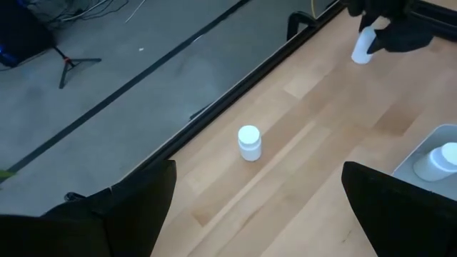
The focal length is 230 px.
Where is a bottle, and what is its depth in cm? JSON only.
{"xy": [250, 138], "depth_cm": 38.5}
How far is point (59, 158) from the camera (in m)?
1.558
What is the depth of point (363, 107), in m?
0.468
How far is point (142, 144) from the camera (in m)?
1.521
